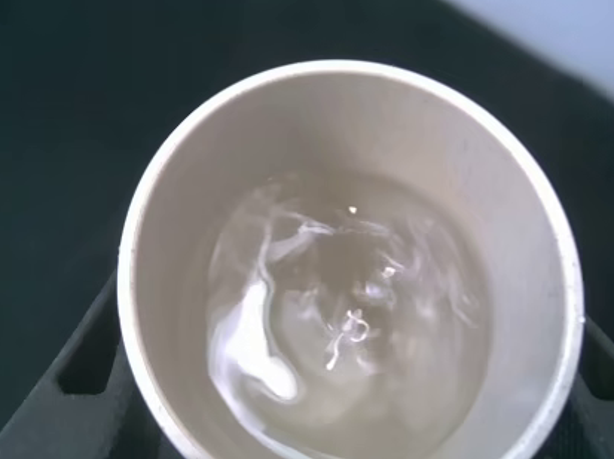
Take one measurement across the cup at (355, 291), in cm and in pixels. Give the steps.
Actual size ~ 7.2 cm
Opposite edges: (118, 291), (582, 291)
Apparent size = 582 - 118 = 464 px
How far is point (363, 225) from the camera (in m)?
0.118
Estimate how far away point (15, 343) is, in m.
0.246
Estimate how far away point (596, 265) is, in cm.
26.0
